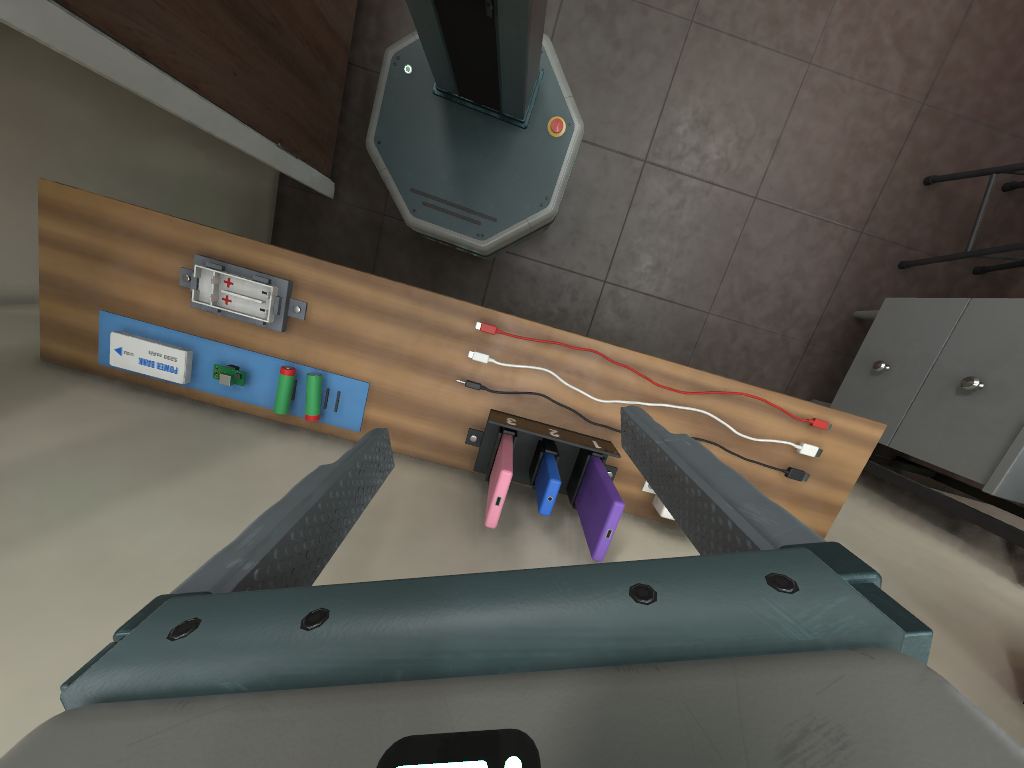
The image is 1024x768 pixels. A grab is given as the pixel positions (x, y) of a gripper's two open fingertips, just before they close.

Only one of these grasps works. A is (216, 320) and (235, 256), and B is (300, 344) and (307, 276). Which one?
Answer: A

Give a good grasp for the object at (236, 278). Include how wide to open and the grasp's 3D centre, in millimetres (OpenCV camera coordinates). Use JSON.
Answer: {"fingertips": [[245, 329], [254, 260]], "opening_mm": 90, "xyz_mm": [-339, -114, 474]}

